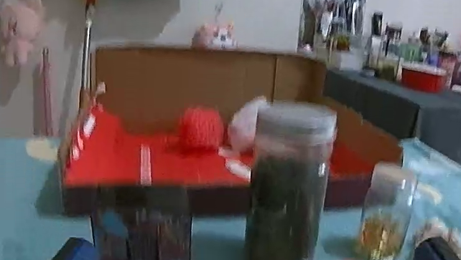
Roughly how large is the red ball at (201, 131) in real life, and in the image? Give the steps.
Physical size ≈ 5.7 cm
Endpoints: (201, 107), (201, 149)
Size in pixels = 149 − 107 = 42 px
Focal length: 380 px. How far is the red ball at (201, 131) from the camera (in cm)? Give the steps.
Distance from the camera = focal length × physical size / size in pixels = 380 × 5.7 / 42 = 51.6 cm
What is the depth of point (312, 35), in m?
1.514
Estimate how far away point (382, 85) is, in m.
1.191
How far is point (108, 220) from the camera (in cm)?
23.2
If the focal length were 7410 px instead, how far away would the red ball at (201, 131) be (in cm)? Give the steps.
Distance from the camera = focal length × physical size / size in pixels = 7410 × 5.7 / 42 = 1005.6 cm
